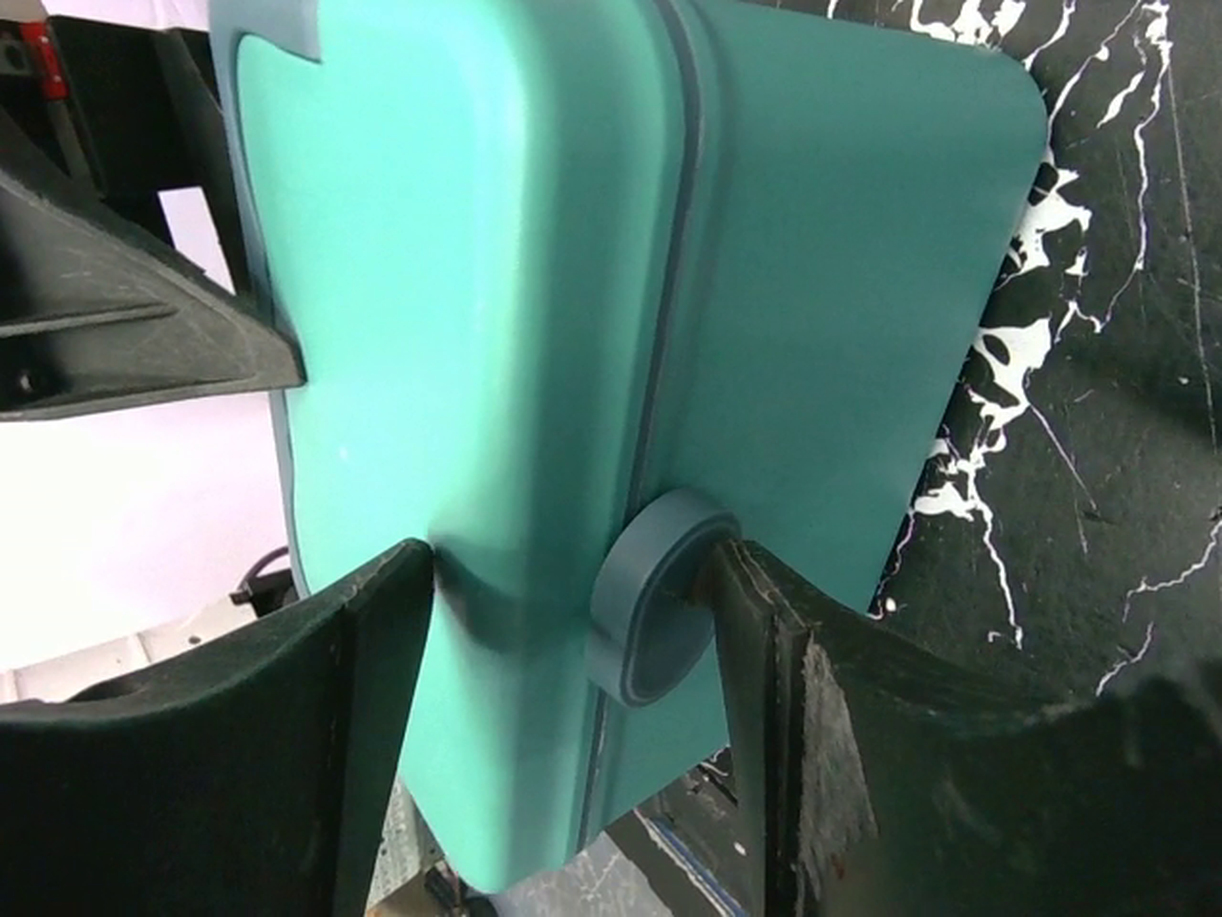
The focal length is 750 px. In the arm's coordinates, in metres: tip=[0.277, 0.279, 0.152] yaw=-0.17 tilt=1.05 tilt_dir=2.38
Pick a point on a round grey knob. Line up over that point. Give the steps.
Round grey knob: at (652, 635)
Going straight down, the gripper lands at: (841, 463)
Offset right in the image ≈ 0.020 m, after correcting for the viewing angle (in raw pixels, the point is left of the landing spot)
Offset up in the image ≈ -0.011 m
Image right, in the arm's axes = (cos(yaw), sin(yaw)) = (cos(-0.17), sin(-0.17)) = (0.986, -0.169)
Image up, in the arm's axes = (-sin(yaw), cos(yaw)) = (0.169, 0.986)
Move = offset right × image right + offset up × image up = 0.020 × (0.986, -0.169) + (-0.011) × (0.169, 0.986) = (0.018, -0.014) m
Goal = tip + move = (0.277, 0.279) + (0.018, -0.014) = (0.295, 0.265) m
Distance to move = √(0.018² + (-0.014)²) = 0.023 m
Lined up already (within 0.02 m)? 0.023 ≥ 0.02, so no
